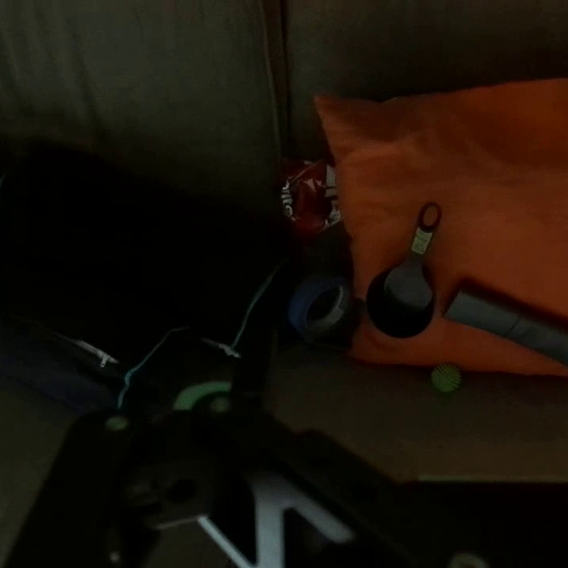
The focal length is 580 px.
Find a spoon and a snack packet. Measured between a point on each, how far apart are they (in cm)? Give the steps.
Spoon: at (400, 308), depth ≈ 69.0 cm
Snack packet: at (309, 198), depth ≈ 75.2 cm
Difference across the image ≈ 17.8 cm
Depth difference = 75.2 - 69.0 = 6.2 cm
Straight-line distance = sqrt(difference across the image^2 + depth difference^2) = sqrt(17.8^2 + 6.2^2) = 18.8 cm
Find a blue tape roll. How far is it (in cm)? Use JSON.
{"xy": [317, 308], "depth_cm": 86.3}
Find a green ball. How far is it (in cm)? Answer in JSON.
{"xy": [446, 378], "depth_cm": 76.4}
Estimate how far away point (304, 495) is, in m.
0.084
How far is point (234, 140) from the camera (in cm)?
78.7
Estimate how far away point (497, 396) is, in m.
0.750
